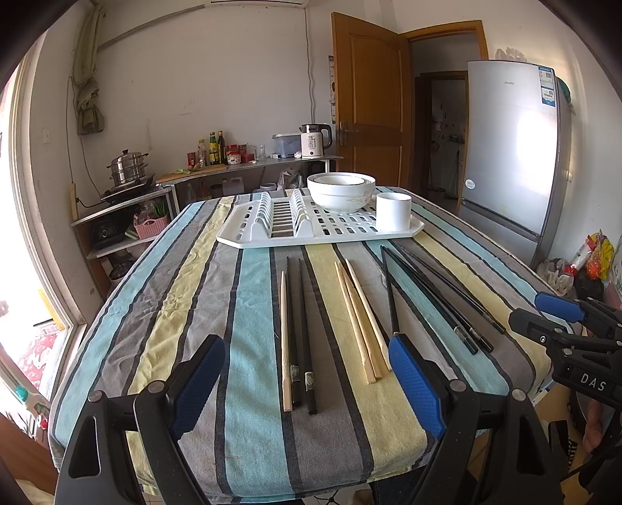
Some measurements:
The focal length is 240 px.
From the lens, the spot at pixel (x=281, y=126) is about 162.9 centimetres away.
When the spot at pixel (x=475, y=338) and the spot at pixel (x=295, y=113) are compared by distance to the camera, the closer is the spot at pixel (x=475, y=338).
Of the spot at pixel (x=114, y=352) and the spot at pixel (x=235, y=457), nearest the camera position is the spot at pixel (x=235, y=457).
Seen from the camera, the spot at pixel (x=203, y=359) lies at a depth of 8.5 centimetres.
